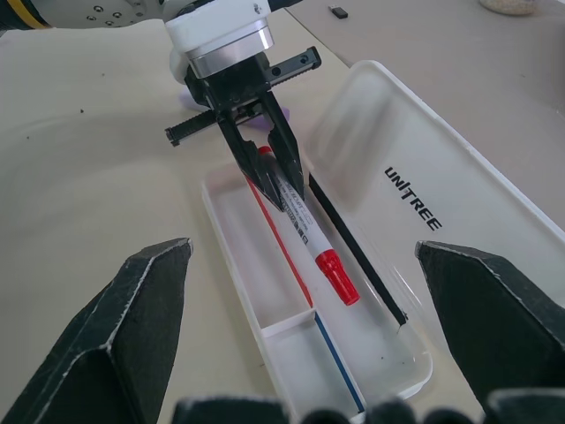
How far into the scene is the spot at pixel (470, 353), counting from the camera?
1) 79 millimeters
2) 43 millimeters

1)

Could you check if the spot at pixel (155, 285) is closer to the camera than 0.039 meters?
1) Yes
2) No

2)

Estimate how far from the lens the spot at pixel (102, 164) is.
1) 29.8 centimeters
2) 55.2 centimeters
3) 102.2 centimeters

1)

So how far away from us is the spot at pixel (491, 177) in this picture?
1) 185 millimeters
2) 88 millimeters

1)

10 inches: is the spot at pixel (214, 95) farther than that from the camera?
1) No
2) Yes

1)

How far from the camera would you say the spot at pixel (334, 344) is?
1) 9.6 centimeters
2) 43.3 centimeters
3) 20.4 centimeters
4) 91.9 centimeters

3)

